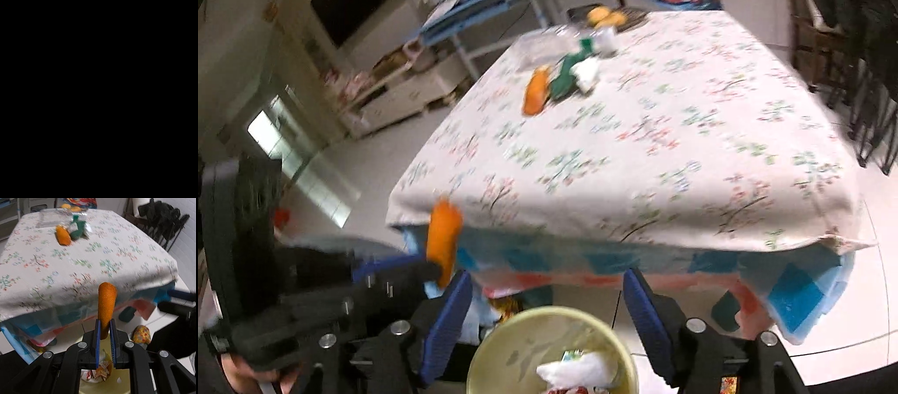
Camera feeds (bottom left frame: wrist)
### Along the viewing direction, how far away is the patterned slipper near (141, 334)?
approximately 20.4 inches

### the depth at the green packet near (77, 230)?
approximately 9.7 inches

### Tell me the distance between the camera and the table near (85, 263).
approximately 8.1 inches

### Distance of the table near (85, 263) relative to the green packet near (77, 230)?
approximately 4.3 inches

### In terms of depth, which comes first from the camera: point (100, 270) or point (149, 329)?
point (100, 270)

### At what distance from the camera does point (127, 282) appear?
approximately 8.7 inches

